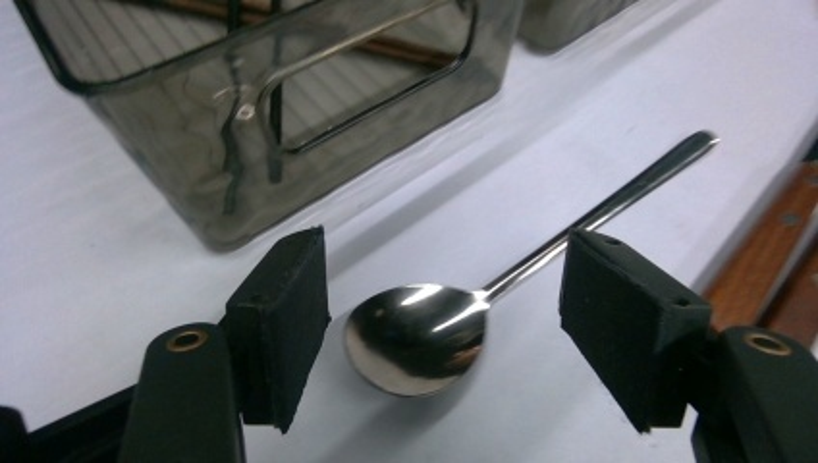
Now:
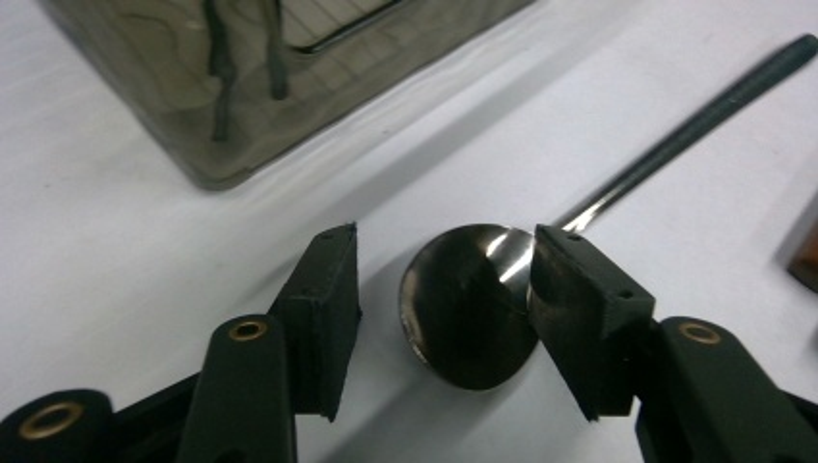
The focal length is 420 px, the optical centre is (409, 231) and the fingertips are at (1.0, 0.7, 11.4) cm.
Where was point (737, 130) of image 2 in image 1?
[648, 206]
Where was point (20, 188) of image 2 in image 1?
[70, 247]
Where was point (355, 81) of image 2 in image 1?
[339, 165]
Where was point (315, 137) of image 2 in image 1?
[304, 210]
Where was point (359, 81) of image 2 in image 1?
[342, 165]
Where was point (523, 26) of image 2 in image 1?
[478, 119]
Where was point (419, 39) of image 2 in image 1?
[393, 131]
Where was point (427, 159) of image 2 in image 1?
[393, 228]
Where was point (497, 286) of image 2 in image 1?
[436, 332]
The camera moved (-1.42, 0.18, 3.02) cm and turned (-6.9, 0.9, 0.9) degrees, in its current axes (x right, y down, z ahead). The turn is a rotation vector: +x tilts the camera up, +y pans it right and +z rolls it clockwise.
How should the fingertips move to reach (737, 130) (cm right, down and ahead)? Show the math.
In image 1: (648, 206)
Lens distortion: small
Without the rotation = (648, 206) rotated by (6.9, -0.9, -0.9) degrees = (642, 151)
Disparity in x = 642 - 737 = -95 px
Pixels from centre = 642 - 409 = 233 px
Depth = (focal length × move right - pixels from centre × move ahead) / disparity = (420 × (-1.42) - 233 × 3.02) / (-95) = (-596.4 - 703.66) / (-95) = -1300.06 / (-95) = 13.7 cm
Right of the camera ≈ 10.9 cm
Down from the camera ≈ -3.3 cm
Offset = (right, down, depth) - fingertips = (10.9, -3.3, 13.7) - (1.0, 0.7, 11.4) = (9.9, -4.0, 2.3) cm
Would the fingertips close on that exact spot? no
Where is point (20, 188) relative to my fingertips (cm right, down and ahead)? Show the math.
In image 1: (70, 247)
Lens distortion: small
Without the rotation = (70, 247) rotated by (6.9, -0.9, -0.9) degrees = (58, 202)
Disparity in x = 58 - 20 = 38 px
Pixels from centre = 58 - 409 = -351 px
Depth = (focal length × move right - pixels from centre × move ahead) / disparity = (420 × (-1.42) - (-351) × 3.02) / 38 = (-596.4 - (-1060.02)) / 38 = 463.62 / 38 = 12.2 cm
Right of the camera = (x - centre x) × depth / focal length = (20 - 409) × 12.2 / 420 = -11.3 cm
Down from the camera = (y - centre y) × depth / focal length = (188 - 231) × 12.2 / 420 = -1.2 cm
Offset = (right, down, depth) - fingertips = (-11.3, -1.2, 12.2) - (1.0, 0.7, 11.4) = (-12.3, -1.9, 0.8) cm
Would the fingertips close on that exact spot? no
